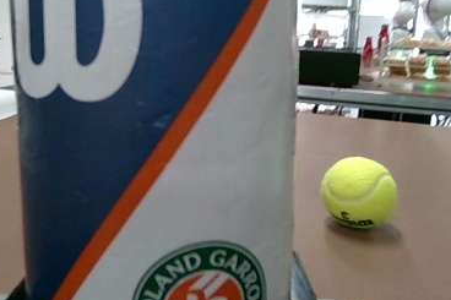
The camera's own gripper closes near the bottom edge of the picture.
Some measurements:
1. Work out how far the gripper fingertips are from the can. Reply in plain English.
The can lies roughly 0.097 m from the fingertips.
